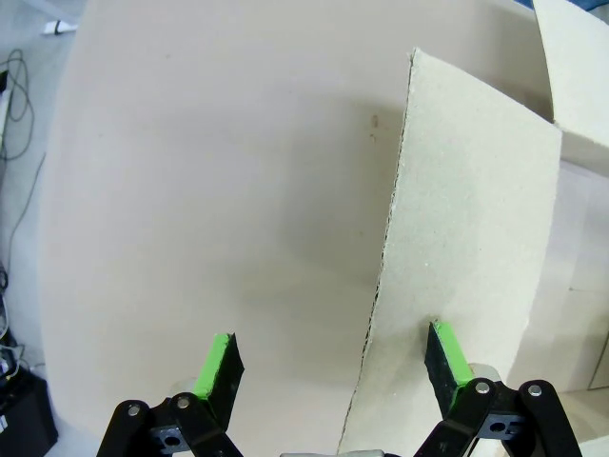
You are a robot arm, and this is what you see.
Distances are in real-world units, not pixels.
Input: What is the Euclidean distance between point (144, 168) and point (76, 404)?
Output: ~31.4 cm
Input: I need the actual distance from point (401, 62) to point (34, 100), not the on-screen one.
Output: ~138.5 cm
Input: How far back from the lens is point (418, 359)?
Output: ~15.3 cm
Input: Okay, point (76, 404) versus point (489, 345): which one's closer to the camera?
Output: point (489, 345)
Input: distance between point (489, 345) and point (435, 275)?
Output: ~6.1 cm
Input: point (401, 62) further than 13 cm from cam
Return a boolean.
Output: true
Input: How far is point (435, 275) from me, looking through this camera?
Output: ~14.8 cm
Input: distance camera point (34, 100)
Output: ~97.2 cm
